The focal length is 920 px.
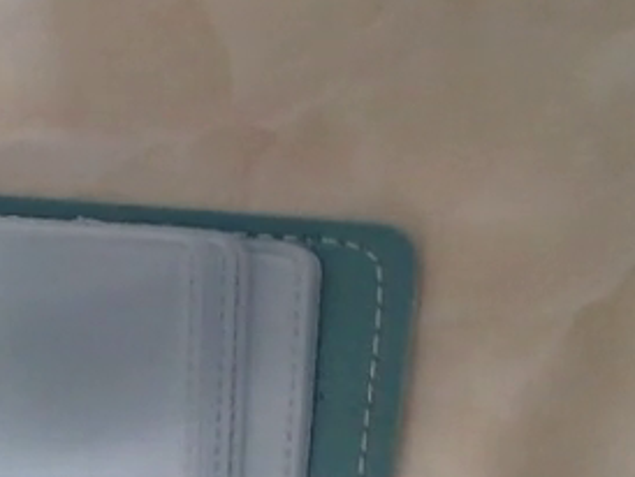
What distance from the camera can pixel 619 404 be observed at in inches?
4.30

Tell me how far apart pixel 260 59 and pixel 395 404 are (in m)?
0.044

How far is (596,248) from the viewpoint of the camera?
10.7cm

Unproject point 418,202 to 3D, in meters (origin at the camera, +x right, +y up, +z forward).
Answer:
(0.011, 0.004, 0.110)

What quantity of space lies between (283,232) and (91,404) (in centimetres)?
3.5

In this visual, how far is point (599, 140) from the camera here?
106 mm

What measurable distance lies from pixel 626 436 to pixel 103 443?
2.57 inches

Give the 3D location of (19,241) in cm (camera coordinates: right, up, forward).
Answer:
(-4.0, 0.0, 11.8)

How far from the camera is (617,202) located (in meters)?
0.106

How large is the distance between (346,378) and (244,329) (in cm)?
1.4

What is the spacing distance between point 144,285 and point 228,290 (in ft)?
0.037

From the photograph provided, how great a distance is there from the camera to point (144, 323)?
0.384 feet

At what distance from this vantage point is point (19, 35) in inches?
4.57

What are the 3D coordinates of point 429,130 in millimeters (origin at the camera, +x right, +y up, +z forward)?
(12, 12, 109)

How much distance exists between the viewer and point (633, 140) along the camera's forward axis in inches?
4.15

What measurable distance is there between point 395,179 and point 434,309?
0.052 feet

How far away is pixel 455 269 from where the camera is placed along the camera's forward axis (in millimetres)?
110

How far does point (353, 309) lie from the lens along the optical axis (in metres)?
0.113
